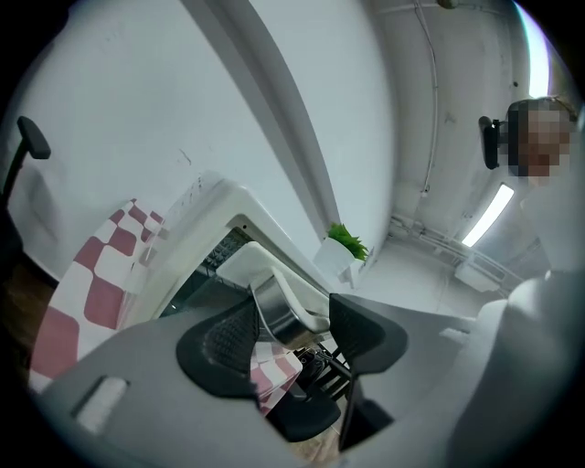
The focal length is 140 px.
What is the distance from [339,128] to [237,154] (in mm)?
556

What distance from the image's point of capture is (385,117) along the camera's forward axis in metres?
0.920

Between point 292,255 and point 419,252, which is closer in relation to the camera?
point 292,255

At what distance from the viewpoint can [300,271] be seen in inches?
6.45

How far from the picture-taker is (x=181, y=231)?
8.2 centimetres

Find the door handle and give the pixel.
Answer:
(273, 306)

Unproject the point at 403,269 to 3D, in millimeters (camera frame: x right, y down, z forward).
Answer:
(2318, 792, 2398)

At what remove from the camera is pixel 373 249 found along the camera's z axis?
2.274 m

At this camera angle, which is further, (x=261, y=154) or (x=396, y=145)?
(x=396, y=145)

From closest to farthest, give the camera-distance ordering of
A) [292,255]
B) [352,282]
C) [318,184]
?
[292,255] < [318,184] < [352,282]

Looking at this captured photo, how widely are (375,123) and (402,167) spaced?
3.922ft

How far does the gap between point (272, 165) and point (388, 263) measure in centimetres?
311.1

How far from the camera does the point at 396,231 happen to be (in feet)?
8.564

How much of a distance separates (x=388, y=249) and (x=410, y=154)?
210.7 cm

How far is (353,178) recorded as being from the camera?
2.998ft

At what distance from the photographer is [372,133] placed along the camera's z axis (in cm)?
87.1

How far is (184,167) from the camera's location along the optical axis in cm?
41.2

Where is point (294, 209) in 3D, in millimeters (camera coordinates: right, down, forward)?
(9, -140, 872)
